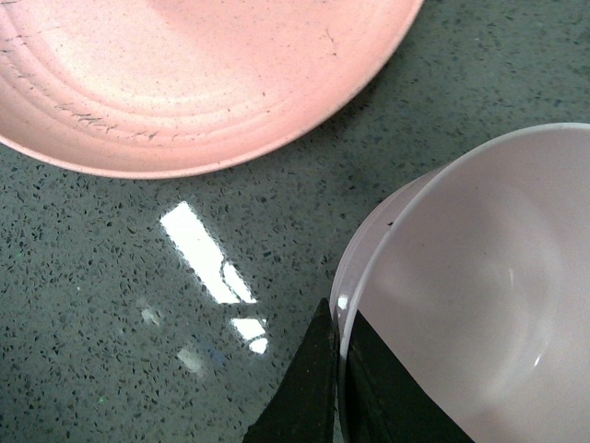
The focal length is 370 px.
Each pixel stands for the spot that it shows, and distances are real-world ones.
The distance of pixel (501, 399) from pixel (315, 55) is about sixteen centimetres.
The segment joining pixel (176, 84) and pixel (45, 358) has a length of fourteen centimetres.
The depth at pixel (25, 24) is seventeen centimetres.
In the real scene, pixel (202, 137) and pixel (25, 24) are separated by ten centimetres, point to point.
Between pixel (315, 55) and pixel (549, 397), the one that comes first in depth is pixel (549, 397).
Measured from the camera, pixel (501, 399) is fourteen centimetres away.
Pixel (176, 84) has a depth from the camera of seventeen centimetres.
